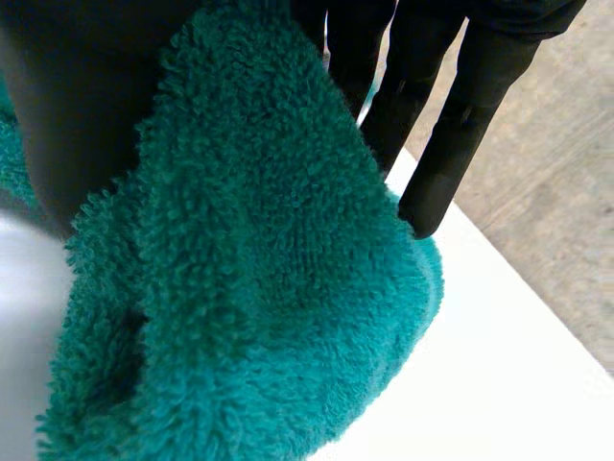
[request] what depth is pixel (484,172) at
[reply] roughly 65 cm
[request] what depth is pixel (604,218) at
[reply] roughly 54 cm
[request] what depth is pixel (612,259) at
[reply] roughly 53 cm
[request] what depth is pixel (530,163) at
[reply] roughly 60 cm
[request] what depth is pixel (536,200) at
[reply] roughly 59 cm
[request] what depth is pixel (599,205) at
[reply] roughly 54 cm
[request] From where this photo was taken, how far away is pixel (506,199)?
[reply] roughly 62 cm
